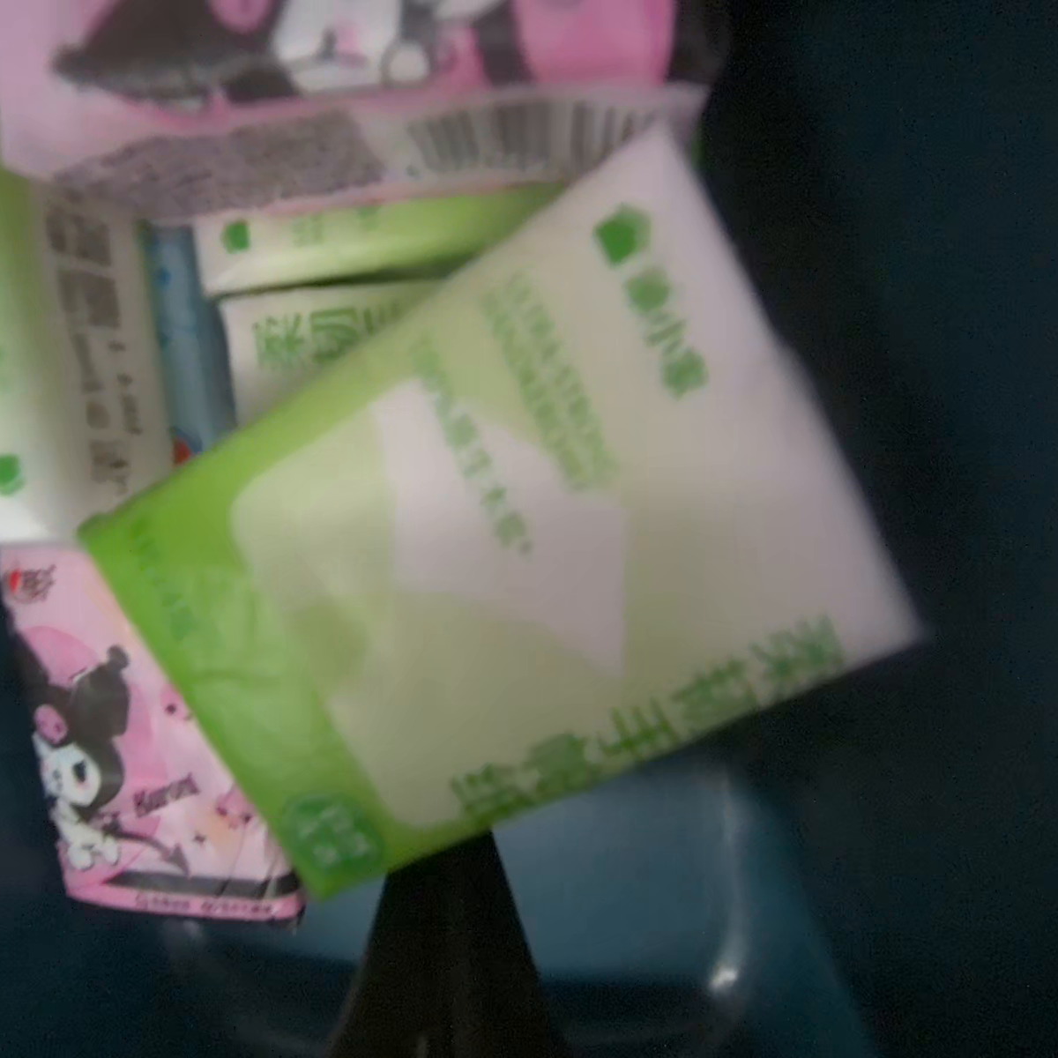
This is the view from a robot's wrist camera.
If objects in the photo were listed from top to bottom, which of the green-and-white pack located at column 536, row 548 or the pink pack located at column 166, row 846 would come earlier?
A. the pink pack B. the green-and-white pack
B.
To make the green-and-white pack located at column 536, row 548's bounding box enclose the pink pack located at column 166, row 846 as well, do you extend it on the left or right side?
A. right B. left
B.
If the camera photo were rotated 360 degrees, which side of the pink pack located at column 166, row 846 would the green-and-white pack located at column 536, row 548 appear on: left or right?
A. left B. right
B.
If the screen darkens row by row starting at the bottom, which of the green-and-white pack located at column 536, row 548 or the pink pack located at column 166, row 846 goes dark first?
A. the pink pack B. the green-and-white pack
A.
If the pink pack located at column 166, row 846 is ranked as less distant from the camera than the green-and-white pack located at column 536, row 548, is that ranking wrong or correct?
A. correct B. wrong
B.
Would it be incorrect to say the pink pack located at column 166, row 846 sits farther from the lens than the green-and-white pack located at column 536, row 548?
A. yes B. no
B.
